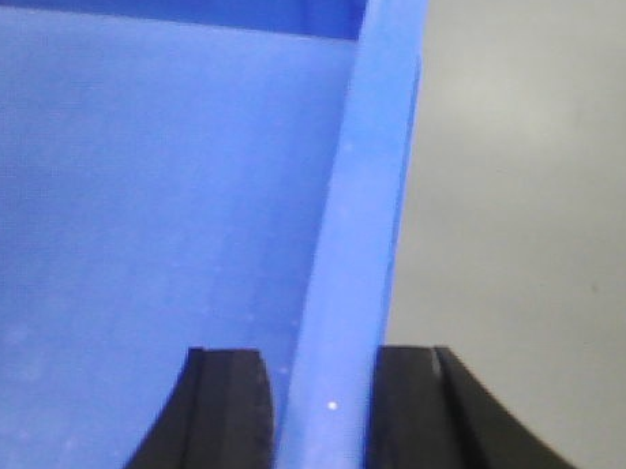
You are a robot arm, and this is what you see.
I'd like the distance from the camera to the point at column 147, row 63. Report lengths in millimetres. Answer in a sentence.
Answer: In this image, the depth of the point at column 147, row 63 is roughly 364mm.
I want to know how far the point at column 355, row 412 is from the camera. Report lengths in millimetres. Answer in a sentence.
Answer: Looking through the camera, the point at column 355, row 412 is about 118mm away.
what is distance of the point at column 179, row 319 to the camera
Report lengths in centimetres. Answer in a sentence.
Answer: The point at column 179, row 319 has a depth from the camera of 29.1cm.
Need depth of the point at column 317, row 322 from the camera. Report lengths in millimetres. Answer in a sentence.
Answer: Measured from the camera, the point at column 317, row 322 is 115mm away.
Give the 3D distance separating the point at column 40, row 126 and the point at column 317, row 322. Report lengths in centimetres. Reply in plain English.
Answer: Straight-line distance, the point at column 40, row 126 to the point at column 317, row 322: 27.7cm.
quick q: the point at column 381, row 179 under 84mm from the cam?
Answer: No
